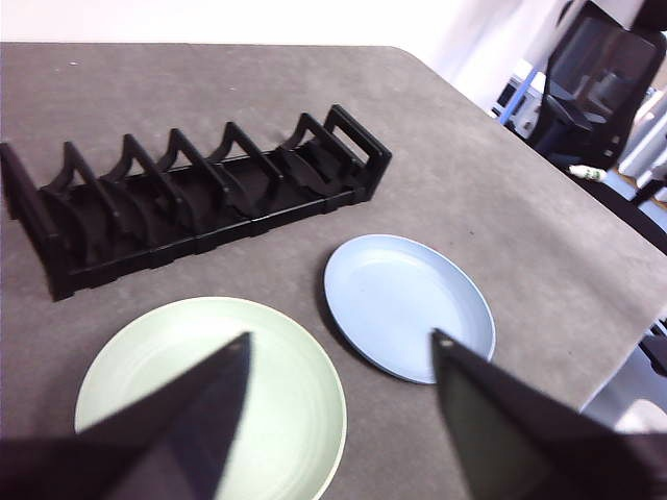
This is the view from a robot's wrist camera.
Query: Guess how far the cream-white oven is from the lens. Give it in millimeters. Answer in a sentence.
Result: I can't find the cream-white oven in this picture.
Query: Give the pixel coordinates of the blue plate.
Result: (406, 304)
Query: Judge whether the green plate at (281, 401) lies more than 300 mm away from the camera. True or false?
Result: True.
